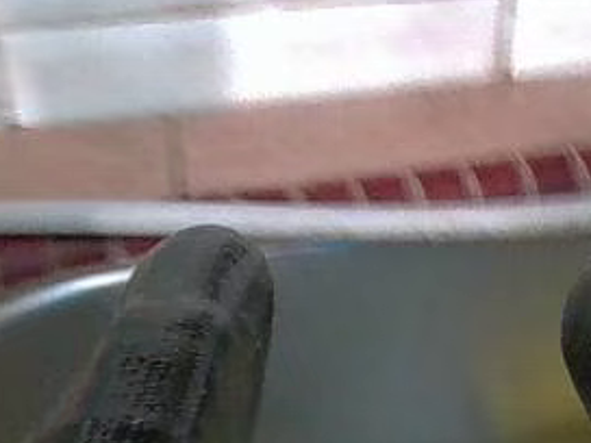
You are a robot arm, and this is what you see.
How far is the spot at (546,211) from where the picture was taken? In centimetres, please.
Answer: 27.7
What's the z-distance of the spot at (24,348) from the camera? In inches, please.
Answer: 9.9
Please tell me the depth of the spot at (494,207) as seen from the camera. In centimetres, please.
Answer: 27.7
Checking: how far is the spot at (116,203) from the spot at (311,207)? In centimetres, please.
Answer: 5.9
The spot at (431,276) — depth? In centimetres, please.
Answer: 28.4
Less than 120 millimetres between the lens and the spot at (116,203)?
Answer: No
